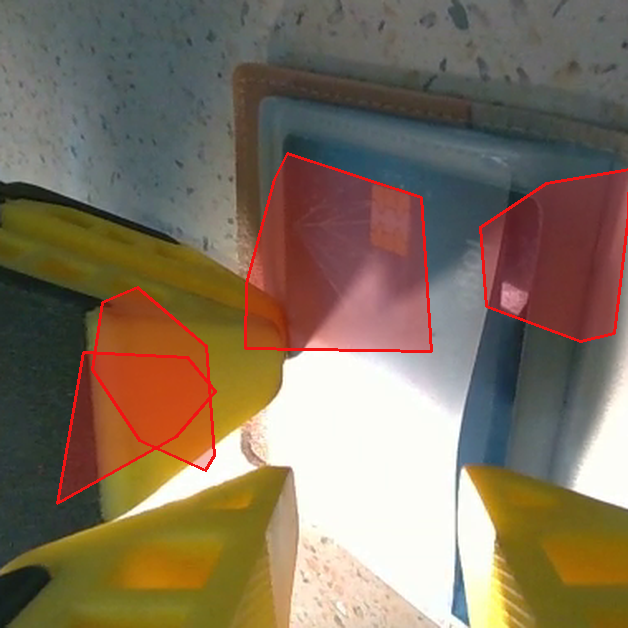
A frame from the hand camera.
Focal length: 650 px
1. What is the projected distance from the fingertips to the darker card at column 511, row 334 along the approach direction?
~22 millimeters.
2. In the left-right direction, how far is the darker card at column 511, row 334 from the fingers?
Right: 22 millimeters.
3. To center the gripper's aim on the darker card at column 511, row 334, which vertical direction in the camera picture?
Up.
